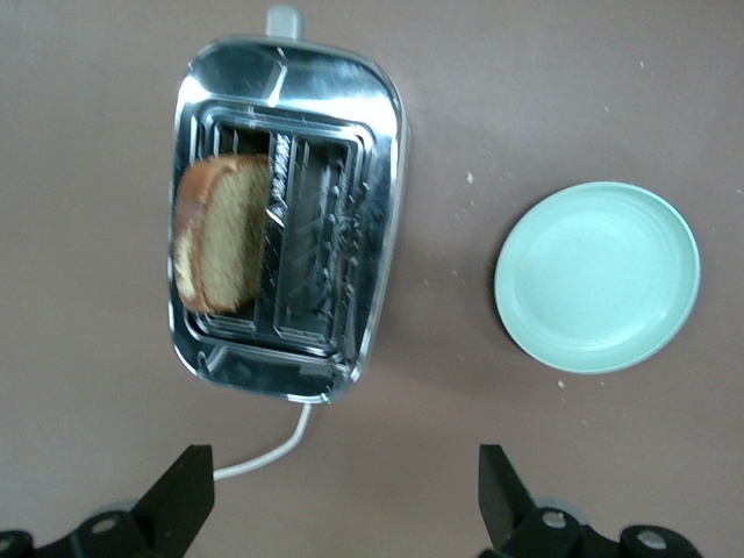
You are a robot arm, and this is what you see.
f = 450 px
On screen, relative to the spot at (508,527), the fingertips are higher.
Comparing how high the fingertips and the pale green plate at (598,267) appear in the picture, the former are lower.
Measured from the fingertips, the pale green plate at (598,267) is 39.4 centimetres away.
